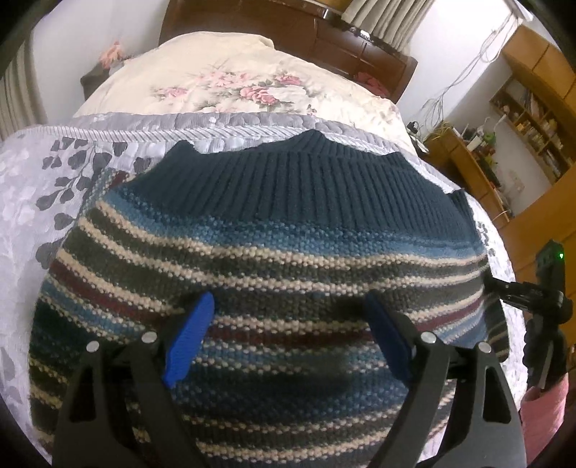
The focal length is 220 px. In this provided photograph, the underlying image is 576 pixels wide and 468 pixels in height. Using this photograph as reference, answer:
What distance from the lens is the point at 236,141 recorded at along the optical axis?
207mm

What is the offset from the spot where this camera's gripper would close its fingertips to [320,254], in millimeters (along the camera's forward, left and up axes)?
(4, -19, 24)

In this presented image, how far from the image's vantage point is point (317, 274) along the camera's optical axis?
0.424 ft

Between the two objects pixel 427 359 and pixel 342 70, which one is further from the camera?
pixel 342 70

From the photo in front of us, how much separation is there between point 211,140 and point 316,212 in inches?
5.50

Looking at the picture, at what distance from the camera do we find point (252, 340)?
0.10 metres

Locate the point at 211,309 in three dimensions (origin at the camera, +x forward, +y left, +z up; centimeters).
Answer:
(10.5, 4.0, -3.7)

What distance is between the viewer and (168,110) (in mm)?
490

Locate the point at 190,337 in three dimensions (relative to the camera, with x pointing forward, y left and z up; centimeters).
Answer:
(8.0, 4.2, -4.3)

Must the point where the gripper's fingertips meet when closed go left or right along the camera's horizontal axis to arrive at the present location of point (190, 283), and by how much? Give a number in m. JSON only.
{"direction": "left", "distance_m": 0.056}

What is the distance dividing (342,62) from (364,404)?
1687 millimetres

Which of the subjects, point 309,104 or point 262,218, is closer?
point 262,218

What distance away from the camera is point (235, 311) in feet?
0.36

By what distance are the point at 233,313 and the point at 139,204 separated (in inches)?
3.94

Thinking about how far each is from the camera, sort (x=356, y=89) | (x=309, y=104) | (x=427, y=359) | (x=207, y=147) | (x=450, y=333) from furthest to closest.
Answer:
1. (x=356, y=89)
2. (x=309, y=104)
3. (x=207, y=147)
4. (x=450, y=333)
5. (x=427, y=359)

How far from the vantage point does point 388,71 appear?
3.830ft

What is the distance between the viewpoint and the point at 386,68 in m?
1.15

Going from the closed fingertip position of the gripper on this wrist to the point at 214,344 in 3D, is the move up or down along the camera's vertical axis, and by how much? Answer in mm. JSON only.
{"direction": "down", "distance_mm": 20}

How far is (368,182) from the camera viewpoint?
0.18m

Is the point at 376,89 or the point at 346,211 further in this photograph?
the point at 376,89

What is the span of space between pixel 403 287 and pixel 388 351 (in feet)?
0.21

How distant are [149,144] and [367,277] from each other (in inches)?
9.52

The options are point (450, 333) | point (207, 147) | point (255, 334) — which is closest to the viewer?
point (255, 334)

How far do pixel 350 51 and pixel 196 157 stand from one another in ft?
5.18

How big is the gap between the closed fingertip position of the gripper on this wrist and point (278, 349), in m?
0.04

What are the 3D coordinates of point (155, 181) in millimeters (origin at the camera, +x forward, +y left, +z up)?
(142, 102, 42)

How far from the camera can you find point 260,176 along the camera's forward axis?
0.16m
